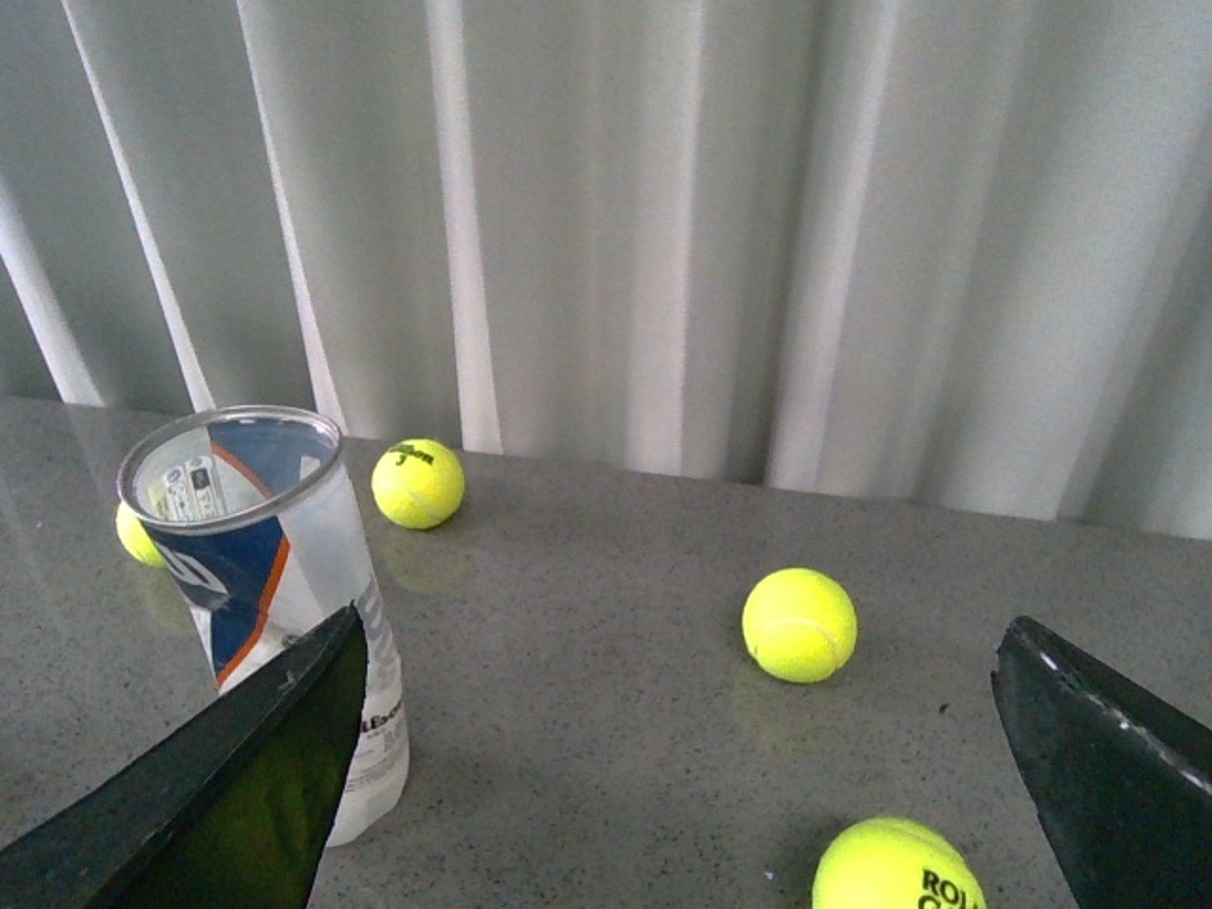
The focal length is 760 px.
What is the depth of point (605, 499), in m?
0.640
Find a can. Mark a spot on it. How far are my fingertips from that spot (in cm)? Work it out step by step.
Where the fingertips would meet: pixel (666, 633), depth ≈ 10.0 cm
Can: pixel (285, 586), depth ≈ 27.7 cm
Forward = object depth - fingertip depth = 27.7 - 10.0 = 17.7 cm
Right of the fingertips ≈ -12.7 cm
Down from the fingertips ≈ 2.3 cm
Total distance = sqrt(forward^2 + right^2 + down^2) = sqrt(17.7^2 + (-12.7)^2 + 2.3^2) = 21.9 cm
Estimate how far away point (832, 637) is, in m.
0.432
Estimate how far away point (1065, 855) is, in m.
0.087
